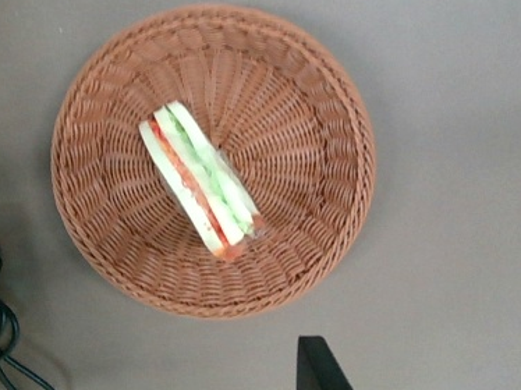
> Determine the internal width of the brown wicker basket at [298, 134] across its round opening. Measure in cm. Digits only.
27.5
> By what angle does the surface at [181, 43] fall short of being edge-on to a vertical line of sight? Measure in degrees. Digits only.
31
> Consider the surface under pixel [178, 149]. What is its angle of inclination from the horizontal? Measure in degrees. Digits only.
48
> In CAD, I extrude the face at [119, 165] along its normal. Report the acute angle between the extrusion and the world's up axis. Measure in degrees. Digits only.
4
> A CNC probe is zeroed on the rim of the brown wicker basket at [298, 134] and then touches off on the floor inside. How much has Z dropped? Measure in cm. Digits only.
4.2
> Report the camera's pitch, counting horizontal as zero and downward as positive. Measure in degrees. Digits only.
72
